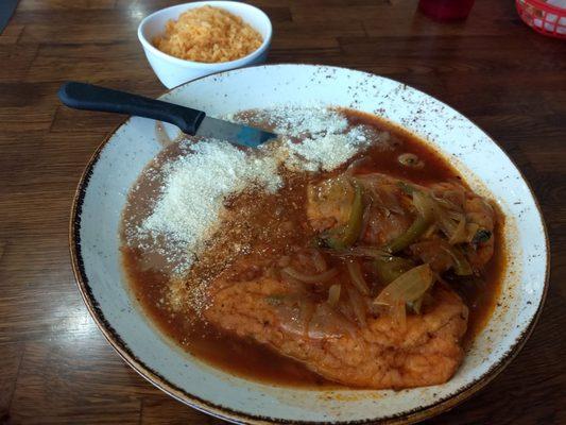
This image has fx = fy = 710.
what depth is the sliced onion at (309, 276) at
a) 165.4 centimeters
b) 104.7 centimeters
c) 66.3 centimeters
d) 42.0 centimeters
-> d) 42.0 centimeters
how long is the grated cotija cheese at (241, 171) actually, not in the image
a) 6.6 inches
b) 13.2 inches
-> a) 6.6 inches
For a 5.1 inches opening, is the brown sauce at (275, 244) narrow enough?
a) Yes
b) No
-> b) No
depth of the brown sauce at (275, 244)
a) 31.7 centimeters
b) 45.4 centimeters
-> b) 45.4 centimeters
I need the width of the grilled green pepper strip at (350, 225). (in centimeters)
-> 1.0 centimeters
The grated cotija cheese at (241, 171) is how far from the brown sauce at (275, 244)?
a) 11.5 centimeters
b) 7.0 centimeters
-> b) 7.0 centimeters
